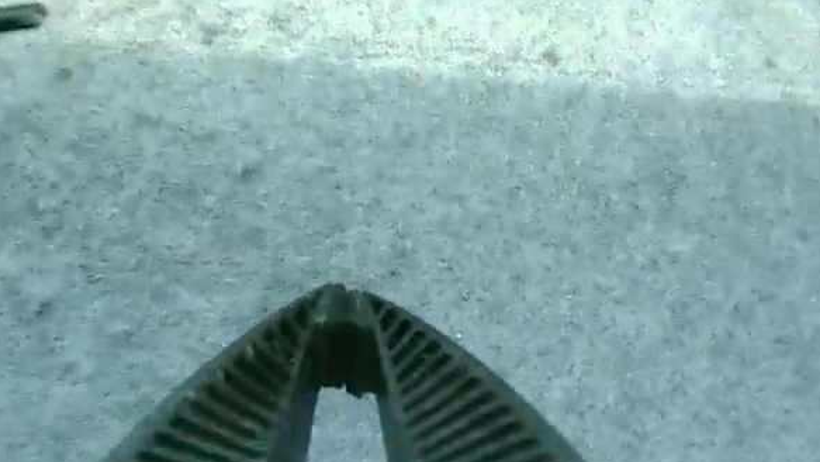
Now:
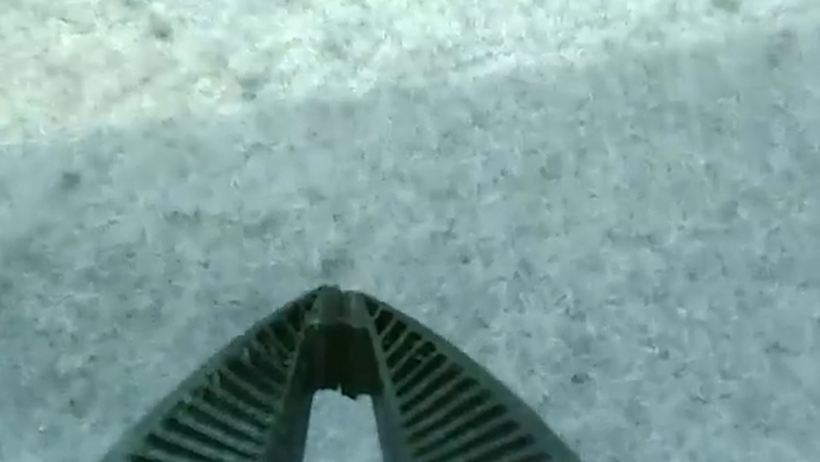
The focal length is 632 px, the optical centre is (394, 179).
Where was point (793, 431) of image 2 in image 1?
[517, 332]
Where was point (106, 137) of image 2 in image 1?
[93, 46]
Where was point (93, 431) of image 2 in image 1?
[57, 253]
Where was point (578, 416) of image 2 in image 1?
[392, 300]
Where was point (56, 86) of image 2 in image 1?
out of view
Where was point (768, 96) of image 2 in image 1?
[558, 128]
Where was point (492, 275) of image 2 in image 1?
[358, 204]
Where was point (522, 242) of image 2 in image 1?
[382, 187]
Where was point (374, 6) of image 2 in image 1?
out of view
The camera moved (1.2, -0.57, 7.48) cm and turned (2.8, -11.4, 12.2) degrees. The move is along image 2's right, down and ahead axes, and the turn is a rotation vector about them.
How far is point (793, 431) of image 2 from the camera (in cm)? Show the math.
Match in image 1: (517, 332)
Lens distortion: small
Without the rotation = (517, 332) rotated by (-2.8, 11.4, -12.2) degrees = (693, 330)
Disparity in y = 330 - 431 = -101 px
Pixels from centre = 330 - 179 = 151 px
Depth = (focal length * move down - pixels from centre * move ahead) / disparity = (632 * (-0.57) - 151 * 7.48) / (-101) = (-360.24 - 1129.48) / (-101) = -1489.72 / (-101) = 14.7 cm
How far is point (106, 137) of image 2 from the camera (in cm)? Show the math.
Match in image 1: (93, 46)
Lens distortion: small
Without the rotation = (93, 46) rotated by (-2.8, 11.4, -12.2) degrees = (220, 135)
Disparity in x = 220 - 106 = 114 px
Pixels from centre = 220 - 394 = -174 px
Depth = (focal length * move right - pixels from centre * move ahead) / disparity = (632 * 1.2 - (-174) * 7.48) / 114 = (758.4 - (-1301.52)) / 114 = 2059.92 / 114 = 18.1 cm
